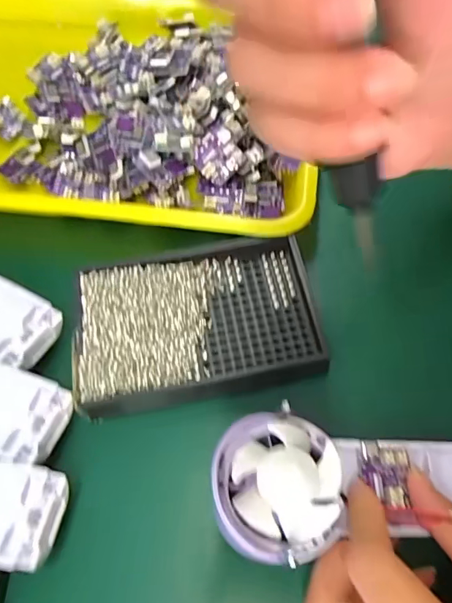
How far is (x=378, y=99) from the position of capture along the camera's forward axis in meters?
0.15

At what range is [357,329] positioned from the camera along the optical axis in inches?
10.73

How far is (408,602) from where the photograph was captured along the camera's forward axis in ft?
0.46

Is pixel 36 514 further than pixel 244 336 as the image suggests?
No

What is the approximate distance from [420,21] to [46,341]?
22.9cm

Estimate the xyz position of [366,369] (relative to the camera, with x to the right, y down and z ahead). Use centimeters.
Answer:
(8.5, 4.1, 26.7)

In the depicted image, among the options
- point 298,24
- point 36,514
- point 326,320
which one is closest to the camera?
point 298,24

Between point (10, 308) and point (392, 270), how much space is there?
22.4 centimetres

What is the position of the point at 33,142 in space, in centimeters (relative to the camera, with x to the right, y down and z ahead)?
(-13.6, -11.1, 35.5)

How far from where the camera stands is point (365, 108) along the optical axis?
0.490 ft

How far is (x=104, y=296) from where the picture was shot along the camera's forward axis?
0.896ft

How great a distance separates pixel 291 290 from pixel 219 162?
105mm

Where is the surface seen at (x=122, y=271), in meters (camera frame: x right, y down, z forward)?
(-0.061, -0.017, 0.284)

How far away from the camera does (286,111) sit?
0.505ft

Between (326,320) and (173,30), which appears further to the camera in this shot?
(173,30)

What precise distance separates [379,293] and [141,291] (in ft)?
0.47

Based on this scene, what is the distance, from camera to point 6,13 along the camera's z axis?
0.46m

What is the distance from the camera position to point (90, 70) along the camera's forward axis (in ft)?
1.25

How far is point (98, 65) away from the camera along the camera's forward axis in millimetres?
386

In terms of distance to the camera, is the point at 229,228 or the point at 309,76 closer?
the point at 309,76

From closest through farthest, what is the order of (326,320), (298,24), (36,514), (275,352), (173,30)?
(298,24) < (36,514) < (275,352) < (326,320) < (173,30)

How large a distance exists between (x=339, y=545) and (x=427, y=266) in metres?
0.17

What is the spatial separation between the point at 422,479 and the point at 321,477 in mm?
53
